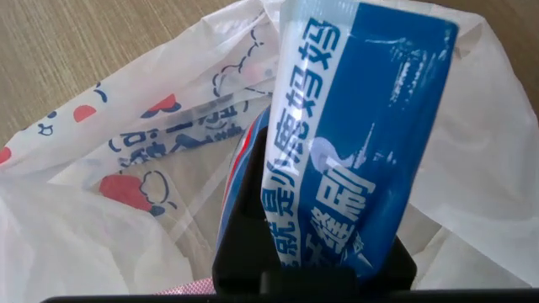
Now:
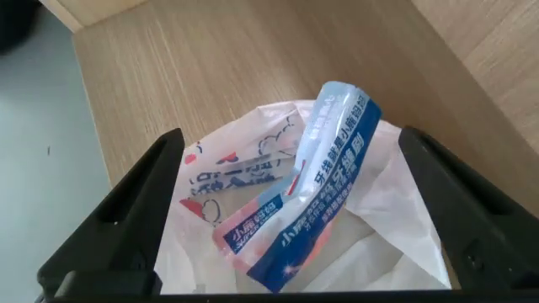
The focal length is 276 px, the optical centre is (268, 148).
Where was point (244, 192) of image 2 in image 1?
[201, 154]
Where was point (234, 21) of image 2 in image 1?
out of view
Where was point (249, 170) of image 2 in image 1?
[203, 121]
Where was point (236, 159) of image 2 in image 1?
[177, 107]
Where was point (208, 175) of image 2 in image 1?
[141, 135]
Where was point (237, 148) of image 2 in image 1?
[174, 89]
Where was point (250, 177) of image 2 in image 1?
[205, 132]
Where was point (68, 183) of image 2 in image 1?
hidden
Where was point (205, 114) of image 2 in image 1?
[128, 42]
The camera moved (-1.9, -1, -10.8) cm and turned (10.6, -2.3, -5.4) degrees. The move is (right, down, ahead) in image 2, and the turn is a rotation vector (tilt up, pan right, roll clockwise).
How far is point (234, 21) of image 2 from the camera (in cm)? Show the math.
Same point in image 1: out of view, so can't triangulate
Depth ≈ 38.5 cm
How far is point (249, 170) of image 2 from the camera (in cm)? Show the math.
Same point in image 1: (203, 121)
Lens distortion: small
With the camera's turn undone = (203, 121) rotated by (-10.6, 2.3, 5.4) degrees = (215, 167)
Disparity in x = 215 - 249 = -34 px
Pixels from centre = 215 - 268 = -53 px
Depth = (focal length × move right - pixels from centre × move ahead) / disparity = (276 × (-1.9) - (-53) × (-10.8)) / (-34) = (-524.4 - 572.4) / (-34) = -1096.8 / (-34) = 32.3 cm
